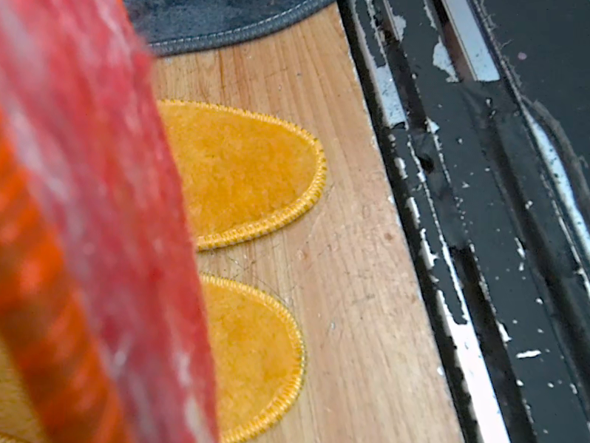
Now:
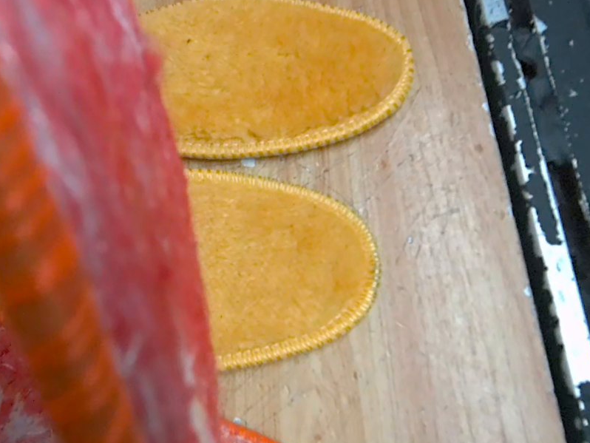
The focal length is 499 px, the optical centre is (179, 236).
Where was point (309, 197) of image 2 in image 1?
[238, 288]
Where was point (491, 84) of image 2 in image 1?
[395, 178]
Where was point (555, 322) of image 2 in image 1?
[468, 398]
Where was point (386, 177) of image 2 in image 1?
[307, 267]
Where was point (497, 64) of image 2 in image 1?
[400, 161]
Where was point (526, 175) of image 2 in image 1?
[432, 260]
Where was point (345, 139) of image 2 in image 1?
[269, 232]
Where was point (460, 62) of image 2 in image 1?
[367, 159]
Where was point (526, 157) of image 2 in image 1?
[430, 244]
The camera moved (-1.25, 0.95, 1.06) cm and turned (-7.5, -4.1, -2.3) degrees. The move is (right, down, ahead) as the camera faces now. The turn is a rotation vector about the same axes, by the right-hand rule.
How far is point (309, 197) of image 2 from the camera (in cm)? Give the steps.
Match in image 1: (238, 288)
Lens distortion: small
Corrected for the turn = (238, 288) rotated by (7.5, 4.1, 2.3) degrees = (273, 226)
Parallax in x = 273 - 309 = -36 px
Pixels from centre = 273 - 179 = 94 px
Depth = (focal length * move right - pixels from centre * move ahead) / parallax = (499 * (-1.25) - 94 * 1.06) / (-36) = (-623.75 - 99.64) / (-36) = -723.39 / (-36) = 20.1 cm
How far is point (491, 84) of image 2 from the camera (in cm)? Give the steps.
Match in image 1: (395, 178)
Lens distortion: small, but non-square pixels can throw off triangulation
Depth ~ 20.9 cm
